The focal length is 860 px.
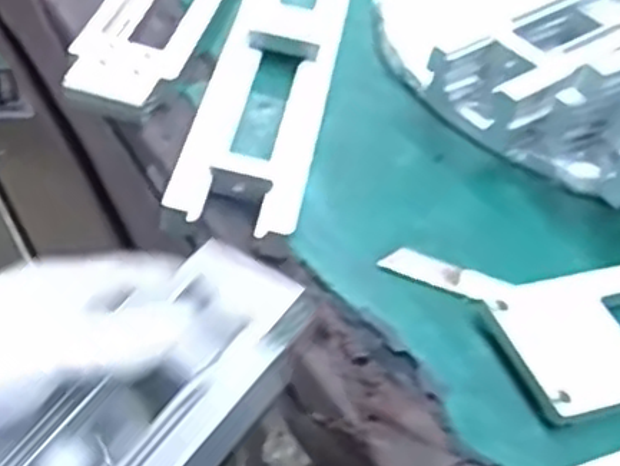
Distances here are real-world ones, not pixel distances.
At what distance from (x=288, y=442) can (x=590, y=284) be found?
0.620 feet

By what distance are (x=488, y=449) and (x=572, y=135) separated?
0.768 ft

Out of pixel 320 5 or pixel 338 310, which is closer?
pixel 338 310

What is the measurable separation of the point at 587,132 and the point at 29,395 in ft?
1.312

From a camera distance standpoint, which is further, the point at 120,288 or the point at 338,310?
the point at 338,310

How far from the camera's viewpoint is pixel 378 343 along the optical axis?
1.508ft

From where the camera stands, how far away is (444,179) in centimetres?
56.8

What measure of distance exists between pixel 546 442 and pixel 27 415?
253 mm

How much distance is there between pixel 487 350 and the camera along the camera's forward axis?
1.544 feet

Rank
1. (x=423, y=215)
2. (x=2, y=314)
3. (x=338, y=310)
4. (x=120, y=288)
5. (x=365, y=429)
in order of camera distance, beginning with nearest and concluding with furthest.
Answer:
(x=2, y=314) < (x=120, y=288) < (x=365, y=429) < (x=338, y=310) < (x=423, y=215)

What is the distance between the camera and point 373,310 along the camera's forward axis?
18.68 inches

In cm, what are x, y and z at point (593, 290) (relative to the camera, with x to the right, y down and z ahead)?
(15.4, 3.2, 49.5)

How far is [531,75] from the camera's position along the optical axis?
21.90 inches

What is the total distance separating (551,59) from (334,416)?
27.6 centimetres

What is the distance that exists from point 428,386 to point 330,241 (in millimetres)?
105

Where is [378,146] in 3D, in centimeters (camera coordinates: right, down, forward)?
(4.3, -5.5, 57.4)

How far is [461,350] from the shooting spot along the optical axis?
0.468 metres

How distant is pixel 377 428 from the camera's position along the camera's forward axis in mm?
420

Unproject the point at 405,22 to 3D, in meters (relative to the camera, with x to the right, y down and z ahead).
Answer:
(0.069, -0.153, 0.661)

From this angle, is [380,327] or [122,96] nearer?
[380,327]

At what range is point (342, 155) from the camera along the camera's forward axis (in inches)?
22.19

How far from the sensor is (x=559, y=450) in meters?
0.430

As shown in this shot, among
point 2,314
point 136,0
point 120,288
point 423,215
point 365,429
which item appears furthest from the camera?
point 136,0
